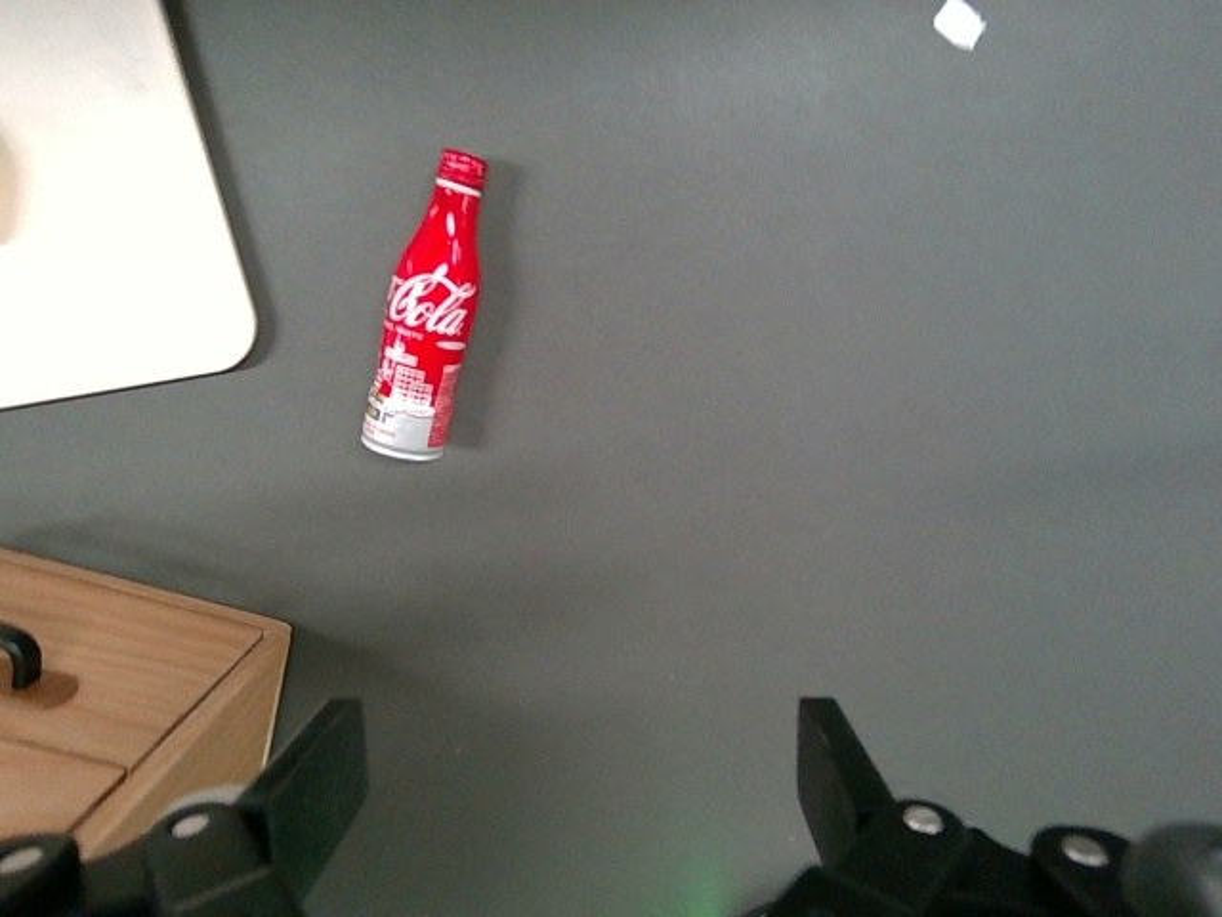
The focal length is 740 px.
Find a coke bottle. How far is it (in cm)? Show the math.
Position in the image: (434, 285)
Edges: (397, 458), (465, 154)
Apparent size = sqrt((465 - 397)**2 + (458 - 154)**2) = 312 px
True size ~ 18.5 cm
Depth = focal length * true size / apparent size = 740 * 18.5 / 312 = 43.9 cm
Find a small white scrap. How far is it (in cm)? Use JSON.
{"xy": [957, 29], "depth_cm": 43.6}
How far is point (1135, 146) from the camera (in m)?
0.454
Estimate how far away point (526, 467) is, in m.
0.510
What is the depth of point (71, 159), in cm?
45.4
